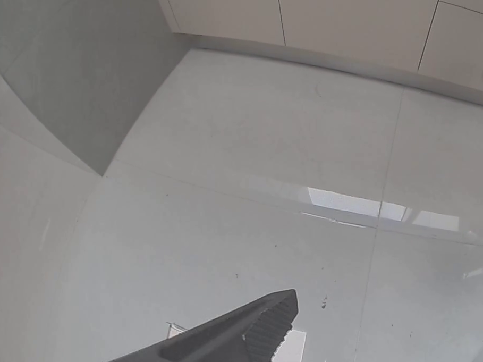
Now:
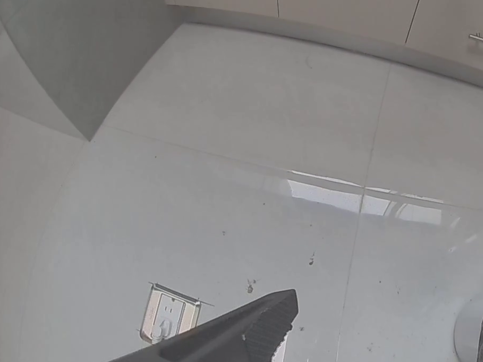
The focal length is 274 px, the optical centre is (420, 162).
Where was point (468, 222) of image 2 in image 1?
out of view
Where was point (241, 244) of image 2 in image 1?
[254, 285]
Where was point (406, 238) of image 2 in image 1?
[419, 279]
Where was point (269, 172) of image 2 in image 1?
[280, 211]
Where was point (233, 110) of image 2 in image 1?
[243, 144]
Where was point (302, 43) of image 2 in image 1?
[312, 68]
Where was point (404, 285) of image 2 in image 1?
[416, 327]
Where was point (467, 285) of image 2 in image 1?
[480, 325]
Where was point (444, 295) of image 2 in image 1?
[456, 336]
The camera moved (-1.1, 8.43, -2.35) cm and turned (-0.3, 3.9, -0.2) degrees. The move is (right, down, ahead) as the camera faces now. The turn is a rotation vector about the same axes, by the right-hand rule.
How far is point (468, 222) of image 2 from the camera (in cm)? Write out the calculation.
Same point in image 1: out of view, so can't triangulate
Depth by eye ≈ 65.9 cm
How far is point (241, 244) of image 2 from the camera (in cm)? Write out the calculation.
Same point in image 1: (254, 285)
Lens distortion: too large to triangulate
Depth by eye ≈ 48.3 cm
